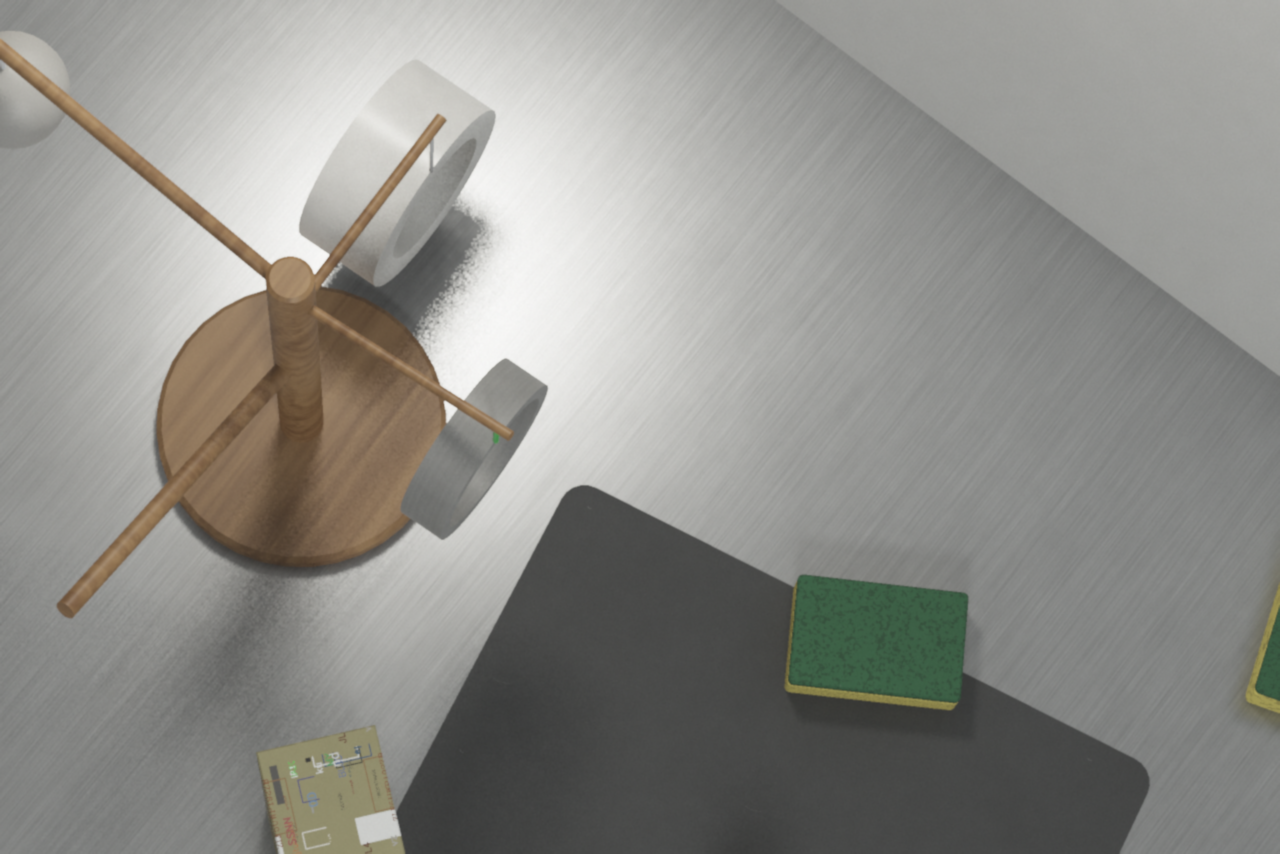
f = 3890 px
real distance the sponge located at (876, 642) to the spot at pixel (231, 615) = 0.34 metres
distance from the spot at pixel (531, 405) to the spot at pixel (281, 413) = 0.18 metres
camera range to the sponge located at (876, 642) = 2.07 metres
